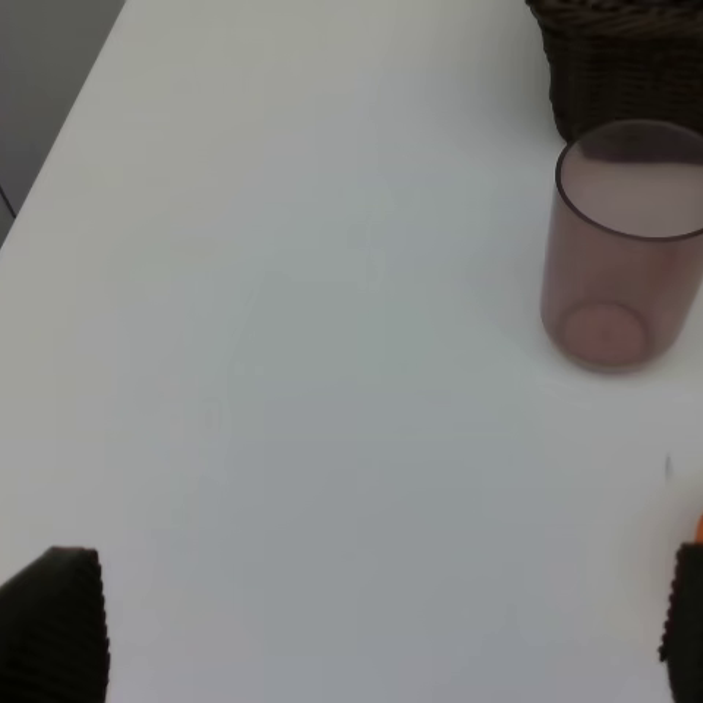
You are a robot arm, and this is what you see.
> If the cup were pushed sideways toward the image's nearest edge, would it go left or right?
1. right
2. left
1. right
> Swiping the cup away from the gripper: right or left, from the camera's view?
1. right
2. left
1. right
